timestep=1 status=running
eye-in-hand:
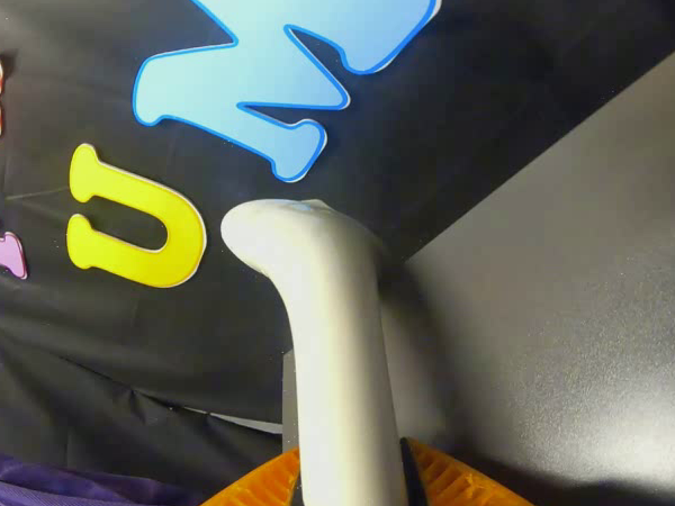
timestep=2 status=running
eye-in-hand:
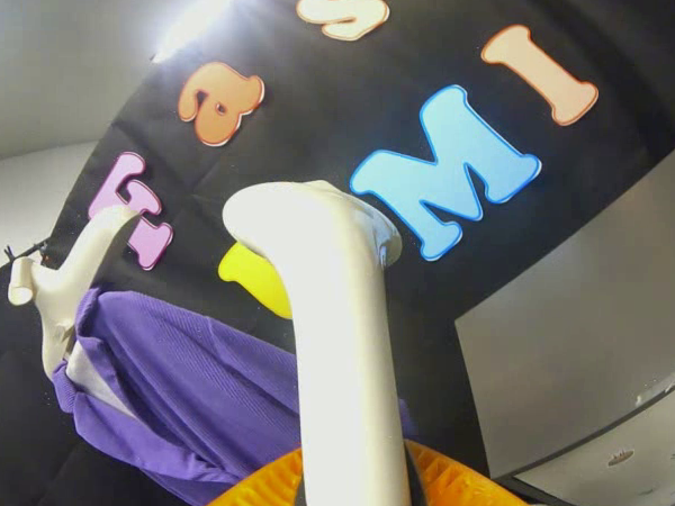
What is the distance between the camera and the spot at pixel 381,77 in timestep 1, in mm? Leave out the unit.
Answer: 390
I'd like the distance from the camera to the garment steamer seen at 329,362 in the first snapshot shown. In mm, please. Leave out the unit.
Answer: 113
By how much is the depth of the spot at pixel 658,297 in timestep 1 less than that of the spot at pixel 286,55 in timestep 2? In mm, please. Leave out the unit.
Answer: 700
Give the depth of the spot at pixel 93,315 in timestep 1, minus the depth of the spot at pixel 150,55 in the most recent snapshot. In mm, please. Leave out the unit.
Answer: -1553
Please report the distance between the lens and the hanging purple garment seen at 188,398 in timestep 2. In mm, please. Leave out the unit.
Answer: 336
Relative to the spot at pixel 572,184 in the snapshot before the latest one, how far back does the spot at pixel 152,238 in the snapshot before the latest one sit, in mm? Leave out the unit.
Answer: 501
